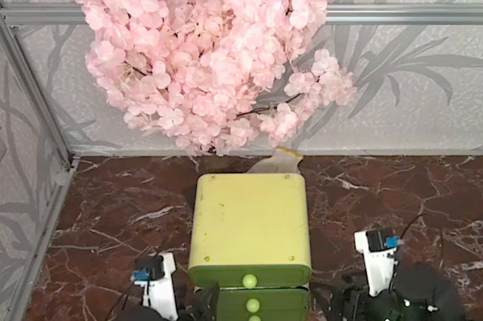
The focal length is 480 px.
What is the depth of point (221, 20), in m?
0.701
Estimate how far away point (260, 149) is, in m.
1.278
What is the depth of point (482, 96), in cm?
115.3
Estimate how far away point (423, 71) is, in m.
1.098
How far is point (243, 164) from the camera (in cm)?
121.9
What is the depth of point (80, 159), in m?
1.240
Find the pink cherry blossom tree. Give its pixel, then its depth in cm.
(203, 46), 74.8 cm
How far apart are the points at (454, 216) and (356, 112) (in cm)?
33.8
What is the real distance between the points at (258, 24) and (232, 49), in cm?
4.8
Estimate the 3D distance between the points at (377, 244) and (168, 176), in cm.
69.0
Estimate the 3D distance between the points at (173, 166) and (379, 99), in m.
0.530
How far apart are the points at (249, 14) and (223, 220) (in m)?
0.338
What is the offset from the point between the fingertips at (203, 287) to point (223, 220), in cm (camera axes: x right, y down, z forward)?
2.3, -10.2, 6.4
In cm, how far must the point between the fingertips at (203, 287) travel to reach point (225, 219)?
12.5
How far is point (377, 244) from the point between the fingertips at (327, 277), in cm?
13.6
